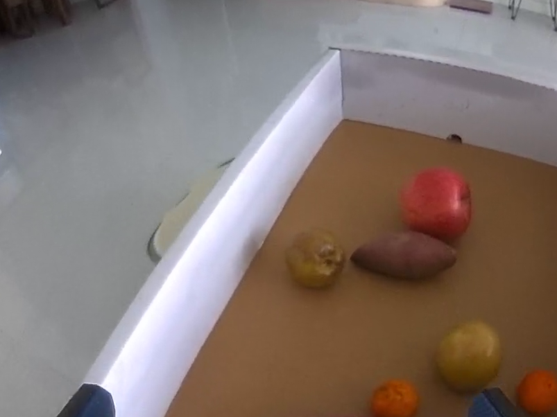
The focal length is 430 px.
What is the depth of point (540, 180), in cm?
41.2
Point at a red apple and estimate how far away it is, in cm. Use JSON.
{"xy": [435, 202], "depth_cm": 33.8}
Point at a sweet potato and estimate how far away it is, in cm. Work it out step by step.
Pixel: (404, 255)
Edge pixels: (354, 250), (456, 260)
Apparent size = √((456 − 354)² + (260 − 250)²) = 102 px
Physical size ≈ 8.6 cm
Depth = focal length × physical size ÷ apparent size = 430 × 8.6 ÷ 102 = 36.3 cm
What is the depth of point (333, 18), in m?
2.109
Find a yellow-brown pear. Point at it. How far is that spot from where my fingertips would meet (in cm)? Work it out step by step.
Where the fingertips would meet: at (287, 379), depth ≈ 13.1 cm
Yellow-brown pear: at (315, 259), depth ≈ 34.6 cm
Ahead = object depth − fingertip depth = 34.6 − 13.1 = 21.5 cm
Right of the fingertips ≈ 2.2 cm
Down from the fingertips ≈ -4.1 cm
Total distance = √(ahead² + right² + down²) = √(21.5² + 2.2² + (-4.1)²) = 22.0 cm
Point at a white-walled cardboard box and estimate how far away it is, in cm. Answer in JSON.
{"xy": [225, 197], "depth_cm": 30.4}
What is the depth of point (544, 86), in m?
0.362
